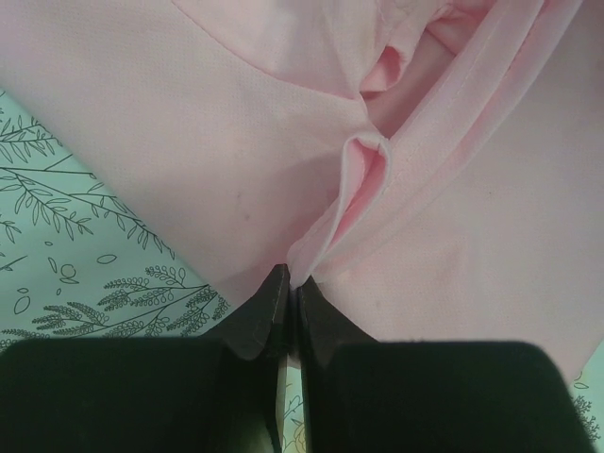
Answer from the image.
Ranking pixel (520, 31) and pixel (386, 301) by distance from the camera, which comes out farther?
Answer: Pixel (386, 301).
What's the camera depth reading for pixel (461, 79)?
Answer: 14.0cm.
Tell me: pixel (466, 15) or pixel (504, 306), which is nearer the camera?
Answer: Pixel (466, 15).
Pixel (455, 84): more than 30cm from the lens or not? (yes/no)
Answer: No.
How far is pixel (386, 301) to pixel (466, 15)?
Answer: 12.9cm.
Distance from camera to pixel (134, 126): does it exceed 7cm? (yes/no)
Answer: Yes.
